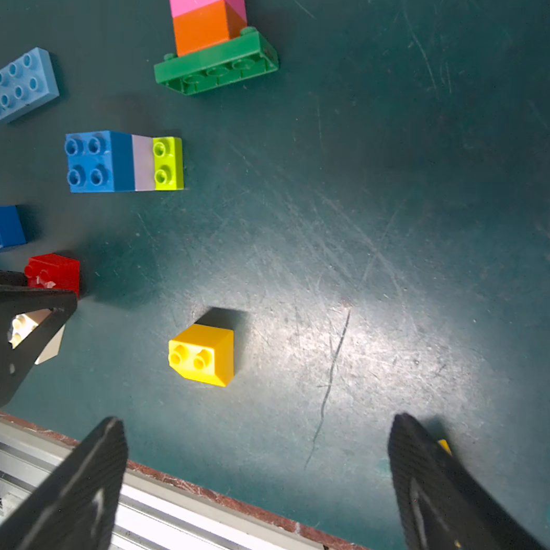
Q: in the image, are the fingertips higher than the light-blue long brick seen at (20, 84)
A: No.
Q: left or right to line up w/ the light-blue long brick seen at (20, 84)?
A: With respect to the fingers, the light-blue long brick seen at (20, 84) is located on the left.
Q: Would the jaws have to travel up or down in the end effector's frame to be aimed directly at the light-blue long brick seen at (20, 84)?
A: In the end effector's frame, pointing straight at the light-blue long brick seen at (20, 84) requires the gripper to move up.
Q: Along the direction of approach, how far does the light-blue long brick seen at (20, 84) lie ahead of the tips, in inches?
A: Projected onto the approach axis, the distance from the fingertips to the light-blue long brick seen at (20, 84) comes to 8.7in.
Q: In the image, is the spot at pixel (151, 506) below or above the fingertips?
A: In the image, the spot at pixel (151, 506) is below the fingertips.
